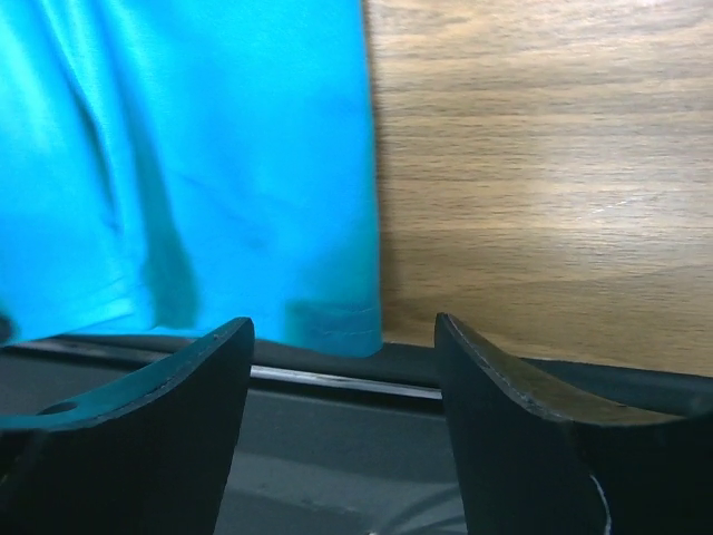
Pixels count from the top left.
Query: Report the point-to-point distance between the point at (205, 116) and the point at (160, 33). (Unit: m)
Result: 0.030 m
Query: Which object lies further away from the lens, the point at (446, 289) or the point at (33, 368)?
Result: The point at (33, 368)
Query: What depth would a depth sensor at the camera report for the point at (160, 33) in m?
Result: 0.149 m
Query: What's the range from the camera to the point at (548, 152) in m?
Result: 0.137 m
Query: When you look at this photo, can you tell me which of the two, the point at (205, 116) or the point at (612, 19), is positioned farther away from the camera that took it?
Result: The point at (205, 116)
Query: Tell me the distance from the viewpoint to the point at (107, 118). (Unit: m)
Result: 0.163 m
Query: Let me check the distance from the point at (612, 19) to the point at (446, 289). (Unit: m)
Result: 0.095 m
